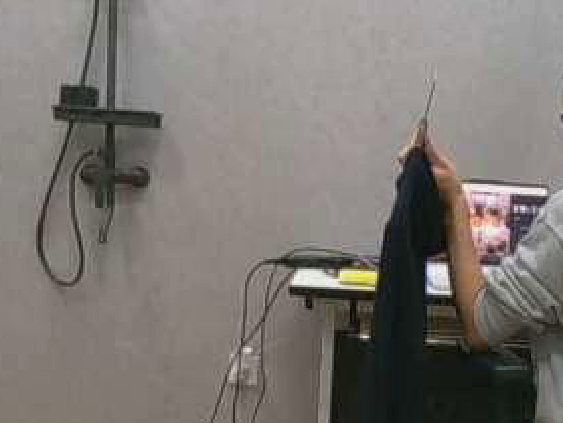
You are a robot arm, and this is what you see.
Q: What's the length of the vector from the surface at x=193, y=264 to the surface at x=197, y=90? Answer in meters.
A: approximately 0.497 meters
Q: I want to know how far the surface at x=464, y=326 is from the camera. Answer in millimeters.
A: approximately 1372 millimeters
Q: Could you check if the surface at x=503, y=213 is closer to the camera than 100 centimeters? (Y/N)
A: N
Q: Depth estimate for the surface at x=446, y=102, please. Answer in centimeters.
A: approximately 222.9 centimeters
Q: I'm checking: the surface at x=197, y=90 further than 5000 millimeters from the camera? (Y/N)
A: N
